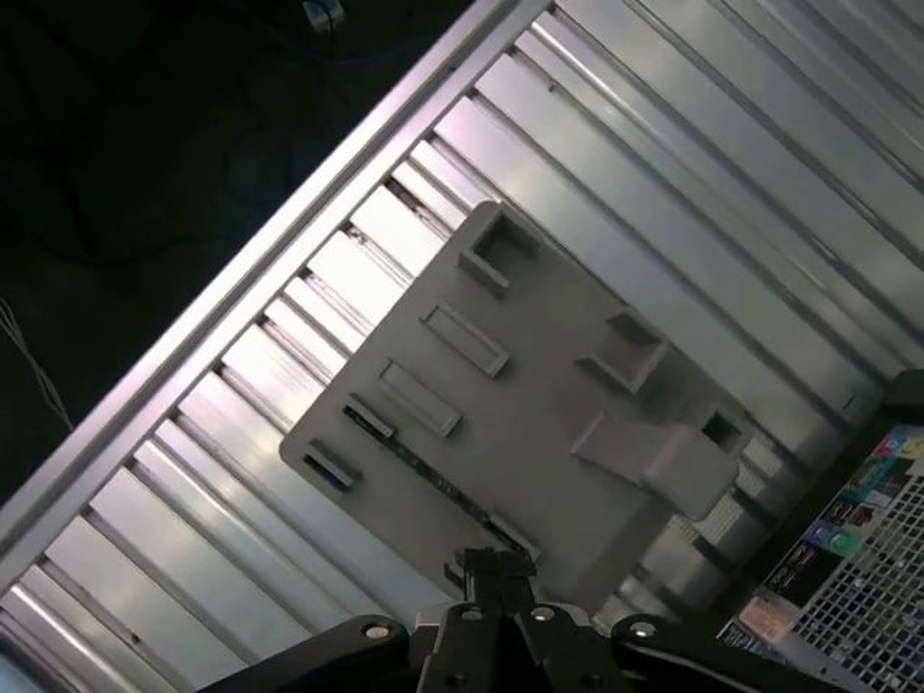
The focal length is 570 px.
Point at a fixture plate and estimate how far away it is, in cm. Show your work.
Pixel: (549, 419)
Endpoints: (383, 321), (652, 544)
Size in the image = √((652 − 383)² + (544 − 321)²) = 349 px
Physical size ≈ 21.7 cm
Depth = focal length × physical size / size in the image = 570 × 21.7 / 349 = 35.4 cm
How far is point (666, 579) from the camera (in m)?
0.359
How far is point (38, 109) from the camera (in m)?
1.142
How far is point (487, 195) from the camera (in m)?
0.366
